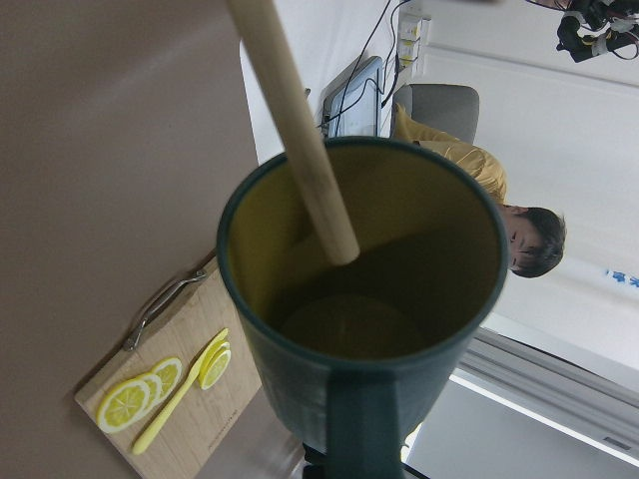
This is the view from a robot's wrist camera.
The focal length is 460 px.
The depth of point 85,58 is thirty-two centimetres.
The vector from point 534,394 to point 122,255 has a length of forty-seven centimetres.
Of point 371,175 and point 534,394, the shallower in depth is point 371,175.
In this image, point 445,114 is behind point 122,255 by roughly one hundred thirty-three centimetres.
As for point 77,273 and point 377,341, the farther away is point 77,273.
